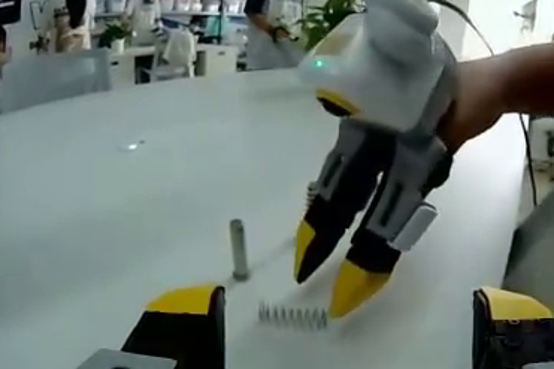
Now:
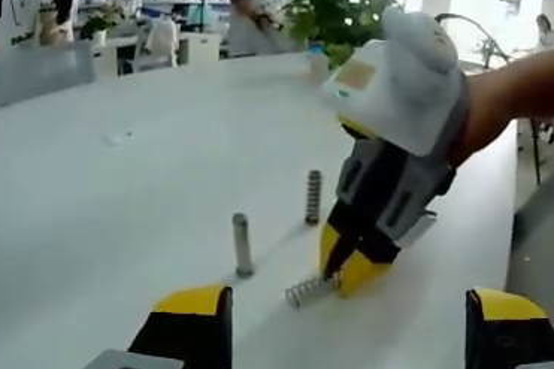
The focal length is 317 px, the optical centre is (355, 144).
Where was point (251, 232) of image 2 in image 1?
[247, 237]
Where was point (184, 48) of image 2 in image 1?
[201, 60]
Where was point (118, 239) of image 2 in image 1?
[124, 240]
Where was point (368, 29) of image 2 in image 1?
hidden
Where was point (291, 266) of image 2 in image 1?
[290, 274]
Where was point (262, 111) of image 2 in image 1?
[273, 123]
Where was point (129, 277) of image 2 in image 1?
[132, 276]
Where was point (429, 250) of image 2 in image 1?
[428, 263]
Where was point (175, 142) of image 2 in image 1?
[186, 151]
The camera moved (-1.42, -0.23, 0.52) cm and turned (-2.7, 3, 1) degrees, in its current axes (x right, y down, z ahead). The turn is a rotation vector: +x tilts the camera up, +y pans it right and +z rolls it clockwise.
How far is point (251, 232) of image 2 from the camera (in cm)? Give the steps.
Same point in image 1: (247, 237)
Lens distortion: too large to triangulate
Depth ~ 29.1 cm
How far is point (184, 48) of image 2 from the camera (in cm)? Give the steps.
Same point in image 1: (201, 60)
Lens distortion: too large to triangulate
Depth ~ 282.3 cm
